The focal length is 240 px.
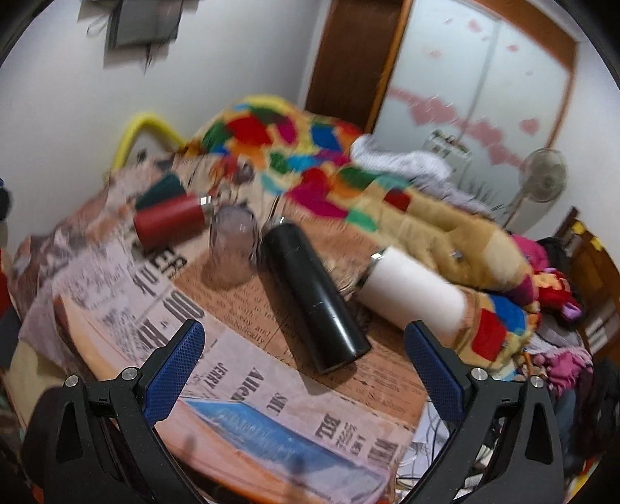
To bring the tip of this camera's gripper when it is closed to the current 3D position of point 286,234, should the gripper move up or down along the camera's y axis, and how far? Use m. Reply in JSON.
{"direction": "up", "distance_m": 0.064}

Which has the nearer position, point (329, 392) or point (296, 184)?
point (329, 392)

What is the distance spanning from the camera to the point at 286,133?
2.598ft

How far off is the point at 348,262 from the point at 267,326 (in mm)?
271

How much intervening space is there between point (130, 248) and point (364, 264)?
1.480ft

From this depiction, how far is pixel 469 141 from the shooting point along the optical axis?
1423 mm

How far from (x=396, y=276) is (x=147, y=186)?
2.208ft

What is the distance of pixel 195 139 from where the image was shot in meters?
0.77

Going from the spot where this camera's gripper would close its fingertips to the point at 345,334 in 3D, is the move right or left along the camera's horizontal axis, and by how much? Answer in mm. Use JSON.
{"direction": "right", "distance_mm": 40}

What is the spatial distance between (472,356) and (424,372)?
0.50 meters

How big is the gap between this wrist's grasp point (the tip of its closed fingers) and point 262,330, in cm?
15.6

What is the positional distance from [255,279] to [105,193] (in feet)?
1.68

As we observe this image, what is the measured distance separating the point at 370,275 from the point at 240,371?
0.592 feet

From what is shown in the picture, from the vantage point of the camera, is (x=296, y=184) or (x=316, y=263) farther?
(x=296, y=184)

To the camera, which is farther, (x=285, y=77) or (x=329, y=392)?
(x=285, y=77)

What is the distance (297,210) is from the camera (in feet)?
1.82

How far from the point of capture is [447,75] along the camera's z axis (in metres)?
1.20

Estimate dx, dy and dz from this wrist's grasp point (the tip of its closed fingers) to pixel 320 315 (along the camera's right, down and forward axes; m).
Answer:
(0.017, 0.021, 0.102)

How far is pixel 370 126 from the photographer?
177.3 centimetres

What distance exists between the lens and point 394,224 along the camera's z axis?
23.46 inches

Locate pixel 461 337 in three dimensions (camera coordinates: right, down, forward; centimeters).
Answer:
(33.7, 17.1, 40.5)

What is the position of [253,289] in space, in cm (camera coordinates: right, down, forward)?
(-6.4, 4.2, 30.6)

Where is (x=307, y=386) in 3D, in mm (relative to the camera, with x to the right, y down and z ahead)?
(6, 141, 233)

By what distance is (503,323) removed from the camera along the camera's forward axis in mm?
415

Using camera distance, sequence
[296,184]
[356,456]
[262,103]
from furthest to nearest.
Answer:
1. [262,103]
2. [296,184]
3. [356,456]

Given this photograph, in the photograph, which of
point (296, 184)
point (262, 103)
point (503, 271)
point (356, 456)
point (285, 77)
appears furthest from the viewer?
point (285, 77)

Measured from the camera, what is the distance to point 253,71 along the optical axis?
1536 millimetres
